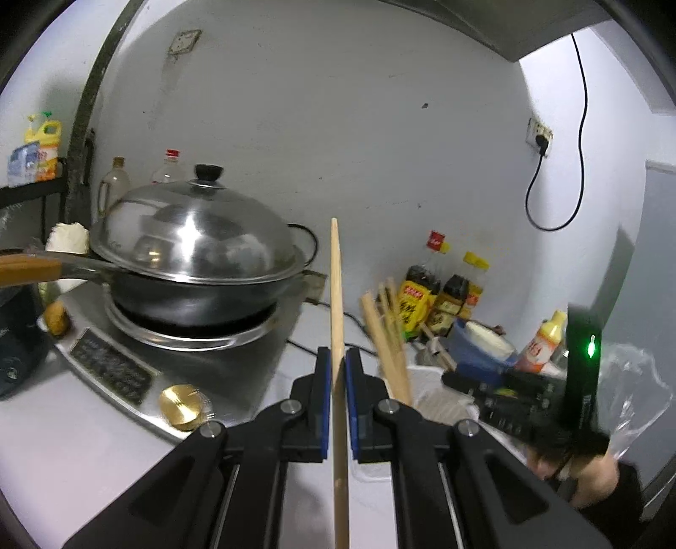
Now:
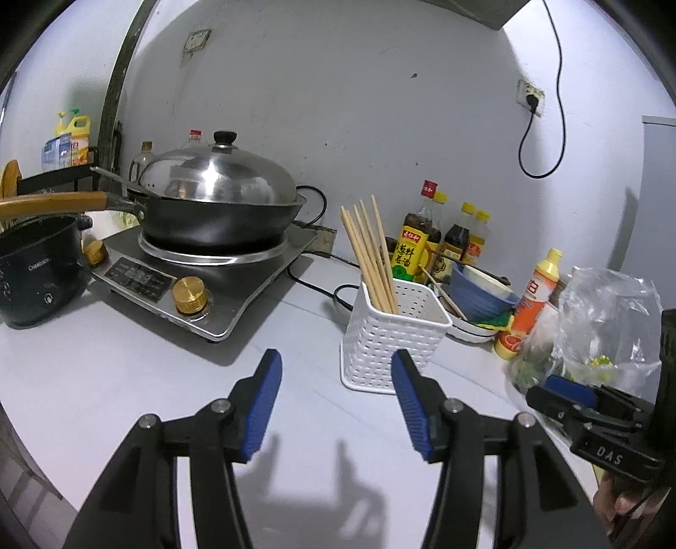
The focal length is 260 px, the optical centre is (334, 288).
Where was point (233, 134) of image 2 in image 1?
[218, 169]
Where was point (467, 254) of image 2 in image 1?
[465, 305]
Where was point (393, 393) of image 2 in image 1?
hidden
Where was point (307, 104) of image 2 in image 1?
[303, 129]
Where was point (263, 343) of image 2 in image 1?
hidden
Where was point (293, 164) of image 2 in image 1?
[282, 198]
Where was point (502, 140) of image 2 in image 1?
[508, 183]
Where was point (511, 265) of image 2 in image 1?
[504, 310]
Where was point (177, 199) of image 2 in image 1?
[150, 276]
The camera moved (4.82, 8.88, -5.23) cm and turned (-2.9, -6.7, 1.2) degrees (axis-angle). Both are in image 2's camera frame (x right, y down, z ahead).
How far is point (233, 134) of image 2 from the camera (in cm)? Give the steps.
Same point in image 1: (218, 169)
Lens distortion: too large to triangulate
Estimated depth: about 36.3 cm
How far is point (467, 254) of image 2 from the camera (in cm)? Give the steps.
Same point in image 1: (465, 305)
Lens distortion: too large to triangulate
Estimated depth: about 58.2 cm
